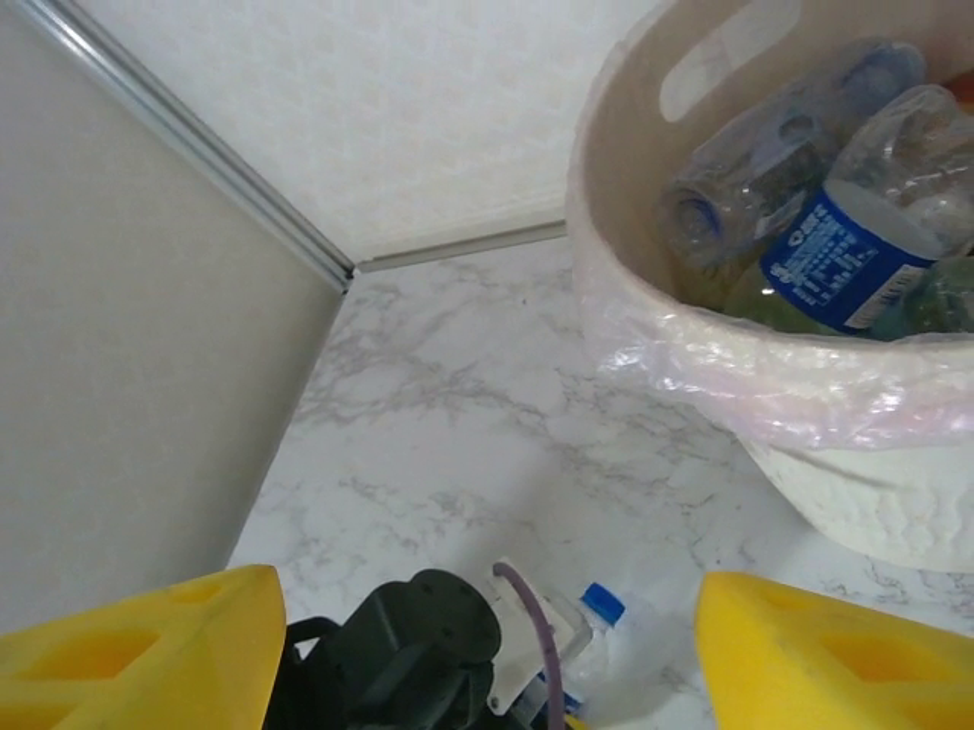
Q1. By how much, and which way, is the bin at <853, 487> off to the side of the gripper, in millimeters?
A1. 166 mm right.

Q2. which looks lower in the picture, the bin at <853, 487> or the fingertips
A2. The fingertips.

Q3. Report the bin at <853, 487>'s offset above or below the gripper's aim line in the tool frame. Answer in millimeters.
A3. 91 mm down.

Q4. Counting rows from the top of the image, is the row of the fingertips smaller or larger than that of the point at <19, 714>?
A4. Smaller.

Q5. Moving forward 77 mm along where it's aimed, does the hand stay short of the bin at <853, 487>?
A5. Yes.

